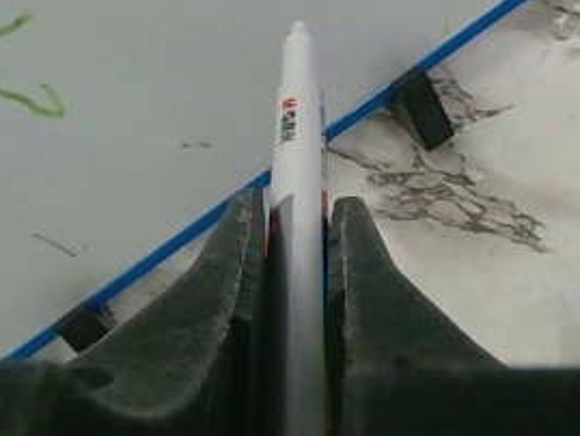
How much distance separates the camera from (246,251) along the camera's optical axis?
4.70 inches

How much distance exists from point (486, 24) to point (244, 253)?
8.57 inches

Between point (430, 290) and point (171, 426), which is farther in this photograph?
point (430, 290)

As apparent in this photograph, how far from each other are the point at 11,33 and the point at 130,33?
0.111ft

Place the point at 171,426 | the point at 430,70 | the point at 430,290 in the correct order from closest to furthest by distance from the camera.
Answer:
the point at 171,426
the point at 430,290
the point at 430,70

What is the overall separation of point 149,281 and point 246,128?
0.072 metres

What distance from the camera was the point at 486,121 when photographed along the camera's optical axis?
31.7cm

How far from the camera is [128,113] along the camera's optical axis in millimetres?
271

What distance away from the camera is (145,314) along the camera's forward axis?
99mm

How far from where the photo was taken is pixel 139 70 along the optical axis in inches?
10.40

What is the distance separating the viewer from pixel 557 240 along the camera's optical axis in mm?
295

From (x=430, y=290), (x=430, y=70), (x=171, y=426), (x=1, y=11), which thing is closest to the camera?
(x=171, y=426)

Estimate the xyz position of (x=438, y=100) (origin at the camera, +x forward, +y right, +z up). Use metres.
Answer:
(0.300, 0.054, 0.042)

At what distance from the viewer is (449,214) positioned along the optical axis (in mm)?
308

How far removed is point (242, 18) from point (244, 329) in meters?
0.189

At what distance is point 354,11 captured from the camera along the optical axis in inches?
11.09

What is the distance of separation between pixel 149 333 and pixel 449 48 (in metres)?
0.238

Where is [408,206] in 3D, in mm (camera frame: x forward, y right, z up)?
(313, 44, 5)

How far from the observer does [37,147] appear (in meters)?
0.266

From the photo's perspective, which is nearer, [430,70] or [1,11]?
[1,11]

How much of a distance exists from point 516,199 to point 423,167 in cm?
3.7

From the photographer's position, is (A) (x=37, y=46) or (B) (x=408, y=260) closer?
(A) (x=37, y=46)

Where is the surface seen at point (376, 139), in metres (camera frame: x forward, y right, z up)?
(0.326, 0.034, 0.031)
